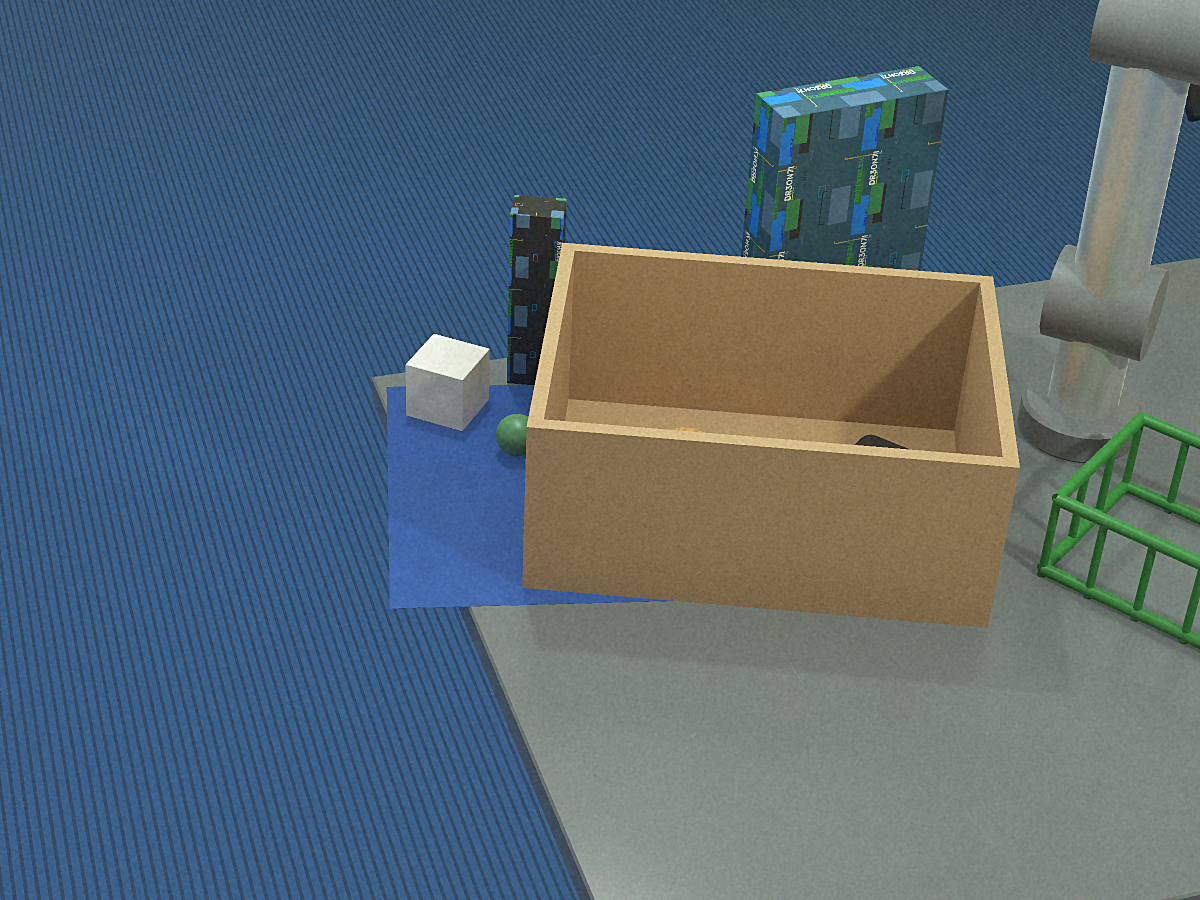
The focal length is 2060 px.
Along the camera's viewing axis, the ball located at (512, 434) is 1.9 m out.
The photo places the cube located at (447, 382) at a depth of 1.9 m.
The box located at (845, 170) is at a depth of 2.0 m.
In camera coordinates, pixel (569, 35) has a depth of 4.6 m.
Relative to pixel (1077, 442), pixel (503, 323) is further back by 1.6 m.
